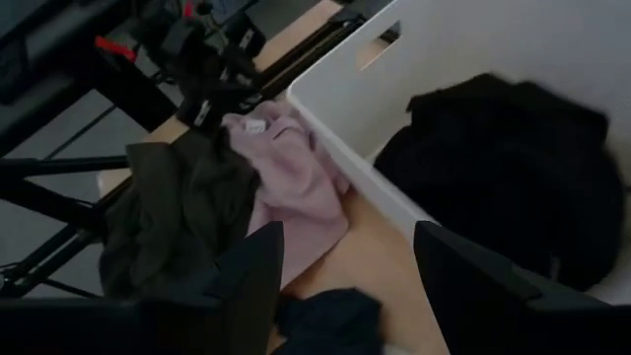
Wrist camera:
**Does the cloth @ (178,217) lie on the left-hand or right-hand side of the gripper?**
Left, no doubt.

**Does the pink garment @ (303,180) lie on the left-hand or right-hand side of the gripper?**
Left, no doubt.

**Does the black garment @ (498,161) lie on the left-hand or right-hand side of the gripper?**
Right, no doubt.

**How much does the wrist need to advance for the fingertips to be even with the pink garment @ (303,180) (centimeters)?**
Roughly 37.0 centimeters ahead of the tips.

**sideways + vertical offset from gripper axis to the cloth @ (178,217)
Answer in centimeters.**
In the gripper's frame, pointing the fingers straight at the cloth @ (178,217) calls for a shift of 22.5 centimeters to the left and 17.1 centimeters down.

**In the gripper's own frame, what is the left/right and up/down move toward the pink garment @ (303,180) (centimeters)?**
The sideways and vertical offset from the gripper's axis to the pink garment @ (303,180) is 3.5 centimeters to the left and 12.2 centimeters down.

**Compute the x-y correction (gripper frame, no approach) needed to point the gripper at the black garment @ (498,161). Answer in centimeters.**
The gripper should go 15.8 centimeters to the right and 3.3 centimeters down.

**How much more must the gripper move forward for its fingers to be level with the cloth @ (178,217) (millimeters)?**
I'd say 342 millimeters.

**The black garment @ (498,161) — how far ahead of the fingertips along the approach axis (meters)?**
The black garment @ (498,161): 0.190 meters.

